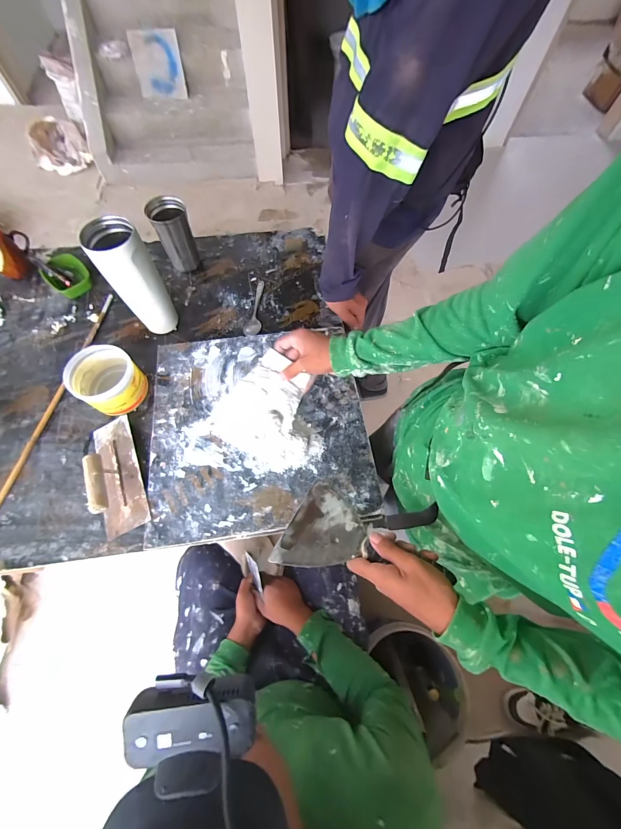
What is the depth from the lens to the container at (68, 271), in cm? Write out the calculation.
Edges: (48, 256), (86, 294)
Actual span across the line of sight ≈ 13.0 cm
Apparent span = √((86 - 48)² + (294 - 256)²) = 54 px
Focal length ≈ 310 px
Distance from the camera = focal length × actual span / apparent span = 310 × 13.0 / 54 = 74.6 cm
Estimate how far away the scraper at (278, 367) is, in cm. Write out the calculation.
Edges: (263, 354), (311, 386)
Actual span across the line of sight ≈ 9.4 cm
Apparent span = √((311 - 263)² + (386 - 354)²) = 58 px
Distance from the camera = focal length × actual span / apparent span = 310 × 9.4 / 58 = 50.2 cm
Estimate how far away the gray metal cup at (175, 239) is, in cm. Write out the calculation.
Edges: (156, 196), (196, 270)
Actual span across the line of sight ≈ 20.0 cm
Apparent span = √((196 - 156)² + (270 - 196)²) = 84 px
Distance from the camera = focal length × actual span / apparent span = 310 × 20.0 / 84 = 73.8 cm
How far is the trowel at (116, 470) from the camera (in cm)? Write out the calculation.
Edges: (99, 428), (125, 534)
Actual span across the line of sight ≈ 19.4 cm
Apparent span = √((125 - 99)² + (534 - 428)²) = 109 px
Distance from the camera = focal length × actual span / apparent span = 310 × 19.4 / 109 = 55.2 cm
